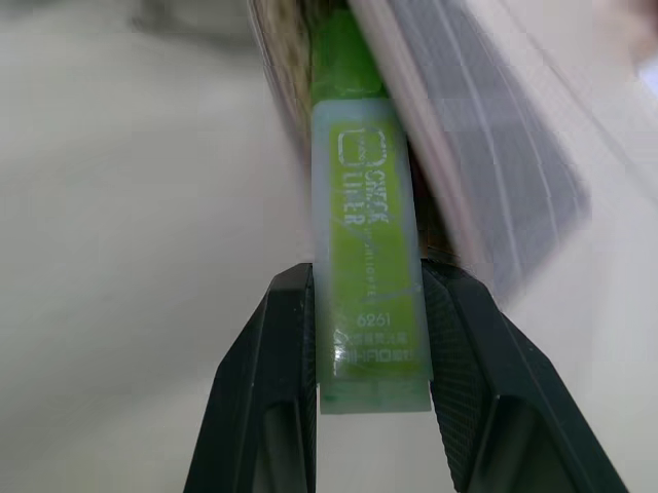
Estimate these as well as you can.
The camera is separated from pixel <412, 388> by 75 mm.
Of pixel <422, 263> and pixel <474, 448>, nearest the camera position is pixel <474, 448>.
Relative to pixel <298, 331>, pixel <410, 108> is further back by 24 mm.
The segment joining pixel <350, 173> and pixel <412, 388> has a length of 46 mm.
